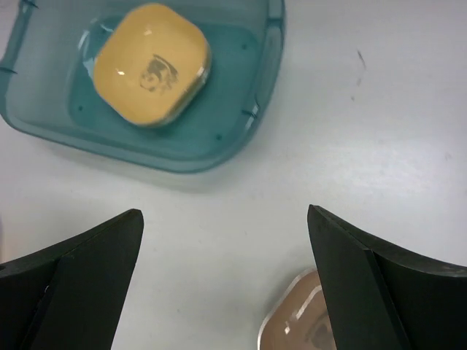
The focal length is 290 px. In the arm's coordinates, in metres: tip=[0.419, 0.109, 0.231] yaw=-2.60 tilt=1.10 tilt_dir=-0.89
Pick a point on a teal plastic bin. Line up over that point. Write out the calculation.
Teal plastic bin: at (255, 109)
Spot straight below the gripper: (275, 227)
Offset right in the image: about -0.003 m
Offset up in the image: about 0.109 m
Image right, in the arm's axes = (cos(yaw), sin(yaw)) = (cos(-2.60), sin(-2.60)) = (-0.857, -0.516)
Image up, in the arm's axes = (-sin(yaw), cos(yaw)) = (0.516, -0.857)
Move = offset right * image right + offset up * image up = -0.003 * (-0.857, -0.516) + 0.109 * (0.516, -0.857) = (0.059, -0.092) m
Target = tip + move = (0.419, 0.109) + (0.059, -0.092) = (0.478, 0.017) m
Length of the move = sqrt(0.059^2 + (-0.092)^2) = 0.109 m
Lined up before the move (within 0.02 m)? 0.109 >= 0.02, so no
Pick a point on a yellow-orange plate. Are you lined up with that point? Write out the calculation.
Yellow-orange plate: at (154, 65)
Spot straight below the gripper: (275, 227)
Offset right in the image: about -0.141 m
Offset up in the image: about 0.208 m
Image right, in the arm's axes = (cos(yaw), sin(yaw)) = (cos(-2.60), sin(-2.60)) = (-0.857, -0.516)
Image up, in the arm's axes = (-sin(yaw), cos(yaw)) = (0.516, -0.857)
Move = offset right * image right + offset up * image up = -0.141 * (-0.857, -0.516) + 0.208 * (0.516, -0.857) = (0.228, -0.105) m
Target = tip + move = (0.419, 0.109) + (0.228, -0.105) = (0.647, 0.004) m
Length of the move = sqrt(0.228^2 + (-0.105)^2) = 0.251 m
Lined up (within 0.02 m)? 0.251 >= 0.02, so no
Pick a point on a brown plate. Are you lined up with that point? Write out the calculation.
Brown plate: at (299, 321)
Spot straight below the gripper: (275, 227)
Offset right in the image: about 0.023 m
Offset up in the image: about -0.101 m
Image right, in the arm's axes = (cos(yaw), sin(yaw)) = (cos(-2.60), sin(-2.60)) = (-0.857, -0.516)
Image up, in the arm's axes = (-sin(yaw), cos(yaw)) = (0.516, -0.857)
Move = offset right * image right + offset up * image up = 0.023 * (-0.857, -0.516) + (-0.101) * (0.516, -0.857) = (-0.072, 0.075) m
Target = tip + move = (0.419, 0.109) + (-0.072, 0.075) = (0.347, 0.184) m
Length of the move = sqrt((-0.072)^2 + 0.075^2) = 0.104 m
Lined up (within 0.02 m)? 0.104 >= 0.02, so no
